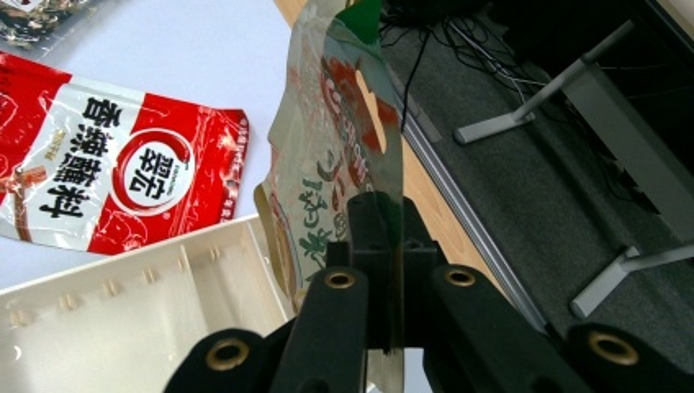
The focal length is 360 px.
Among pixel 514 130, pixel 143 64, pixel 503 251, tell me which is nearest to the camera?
pixel 143 64

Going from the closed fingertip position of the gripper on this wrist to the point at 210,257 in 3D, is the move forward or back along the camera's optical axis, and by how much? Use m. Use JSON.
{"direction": "forward", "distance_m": 0.183}

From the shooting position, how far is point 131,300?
265mm

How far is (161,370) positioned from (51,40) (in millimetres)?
306

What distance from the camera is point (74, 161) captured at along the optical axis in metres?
0.288

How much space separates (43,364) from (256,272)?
149 millimetres

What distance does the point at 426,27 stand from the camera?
1691 mm

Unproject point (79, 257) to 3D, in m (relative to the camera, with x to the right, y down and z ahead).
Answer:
(-0.203, 0.047, 0.268)

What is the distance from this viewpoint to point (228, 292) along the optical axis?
294mm

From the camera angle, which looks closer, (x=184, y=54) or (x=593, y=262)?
(x=184, y=54)

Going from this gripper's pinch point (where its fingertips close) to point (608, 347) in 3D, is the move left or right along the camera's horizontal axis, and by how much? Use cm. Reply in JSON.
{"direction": "right", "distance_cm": 3.1}

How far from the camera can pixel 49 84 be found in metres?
0.295

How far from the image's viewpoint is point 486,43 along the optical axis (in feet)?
5.997

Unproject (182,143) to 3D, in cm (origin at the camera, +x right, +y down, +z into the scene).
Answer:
(-15.2, -4.9, 32.9)

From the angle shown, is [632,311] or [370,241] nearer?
[370,241]

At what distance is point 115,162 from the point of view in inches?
11.91

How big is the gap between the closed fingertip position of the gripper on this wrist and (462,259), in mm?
332

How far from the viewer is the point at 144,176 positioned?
12.15 inches

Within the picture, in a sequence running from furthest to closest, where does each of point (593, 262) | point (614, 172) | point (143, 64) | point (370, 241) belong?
point (614, 172), point (593, 262), point (143, 64), point (370, 241)

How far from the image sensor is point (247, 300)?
29.7 centimetres

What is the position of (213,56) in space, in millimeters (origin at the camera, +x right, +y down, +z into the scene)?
(-145, -153, 387)

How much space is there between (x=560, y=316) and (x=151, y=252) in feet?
4.655

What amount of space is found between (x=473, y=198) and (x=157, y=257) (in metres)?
1.261

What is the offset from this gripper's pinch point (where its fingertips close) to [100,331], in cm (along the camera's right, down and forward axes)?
(-18.4, 9.0, 13.9)

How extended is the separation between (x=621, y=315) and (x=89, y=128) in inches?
67.94

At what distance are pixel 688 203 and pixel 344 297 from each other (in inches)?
65.12
